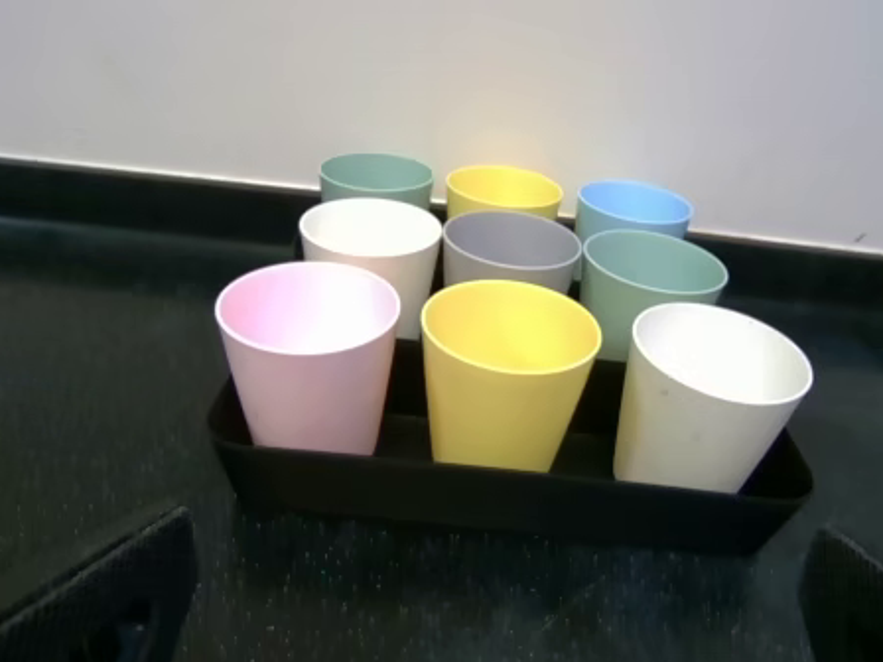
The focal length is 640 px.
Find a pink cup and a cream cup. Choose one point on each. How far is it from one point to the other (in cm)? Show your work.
Pink cup: pixel (308, 355), depth ~ 23.8 cm
Cream cup: pixel (708, 395), depth ~ 24.0 cm
Difference in the image plane ~ 15.0 cm
Depth difference = 24.0 - 23.8 = 0.2 cm
Straight-line distance = sqrt(difference in the image plane**2 + depth difference**2) = sqrt(15.0**2 + 0.2**2) = 15.0 cm
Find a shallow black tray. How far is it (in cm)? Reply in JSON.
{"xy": [440, 493], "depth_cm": 26.9}
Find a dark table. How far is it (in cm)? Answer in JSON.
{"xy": [26, 395], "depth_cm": 33.2}
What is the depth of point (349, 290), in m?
0.289
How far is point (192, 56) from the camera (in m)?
0.436
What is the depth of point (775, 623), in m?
0.261
